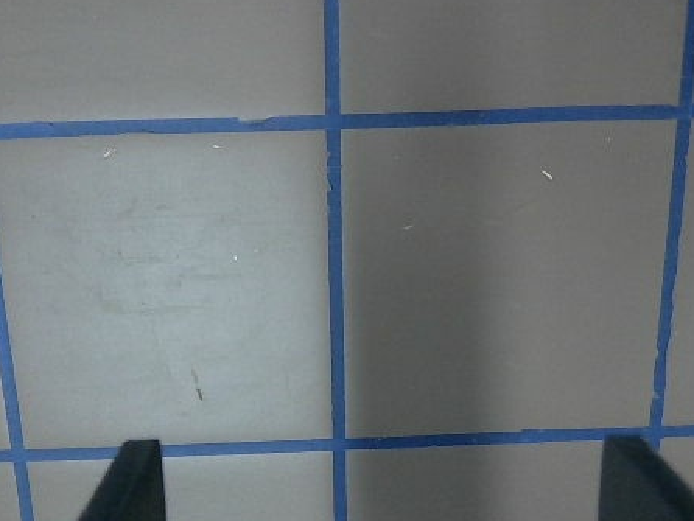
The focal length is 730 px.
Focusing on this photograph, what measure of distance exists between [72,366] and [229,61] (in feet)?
0.81

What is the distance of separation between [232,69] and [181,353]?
205mm

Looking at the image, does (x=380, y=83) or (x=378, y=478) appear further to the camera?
(x=378, y=478)

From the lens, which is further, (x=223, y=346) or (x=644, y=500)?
(x=223, y=346)

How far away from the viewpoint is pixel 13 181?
0.49 m

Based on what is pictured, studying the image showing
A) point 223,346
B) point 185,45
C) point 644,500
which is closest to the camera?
point 644,500

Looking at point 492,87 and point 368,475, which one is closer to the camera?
point 492,87

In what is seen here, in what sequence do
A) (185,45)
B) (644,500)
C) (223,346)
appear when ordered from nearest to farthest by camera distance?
(644,500), (185,45), (223,346)

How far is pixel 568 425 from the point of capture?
0.55 metres

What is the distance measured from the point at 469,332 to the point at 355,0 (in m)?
0.24

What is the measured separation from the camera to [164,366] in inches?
20.84

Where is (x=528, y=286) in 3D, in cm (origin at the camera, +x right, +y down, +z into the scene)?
(13.1, 1.9, 52.9)

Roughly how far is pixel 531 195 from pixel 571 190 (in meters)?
0.03

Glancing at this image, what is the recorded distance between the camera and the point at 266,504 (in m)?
0.56

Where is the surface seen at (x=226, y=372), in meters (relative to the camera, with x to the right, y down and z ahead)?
(-0.089, 0.083, 0.532)

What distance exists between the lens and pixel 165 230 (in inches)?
19.99

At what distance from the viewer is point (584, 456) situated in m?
0.56

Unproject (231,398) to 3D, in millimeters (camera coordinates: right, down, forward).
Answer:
(-86, 103, 537)

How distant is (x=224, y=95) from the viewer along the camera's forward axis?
490 mm

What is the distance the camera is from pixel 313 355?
53.3 cm

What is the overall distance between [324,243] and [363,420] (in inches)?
5.47

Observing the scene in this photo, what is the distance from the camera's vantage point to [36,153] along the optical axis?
0.49 m

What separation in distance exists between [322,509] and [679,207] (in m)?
0.34
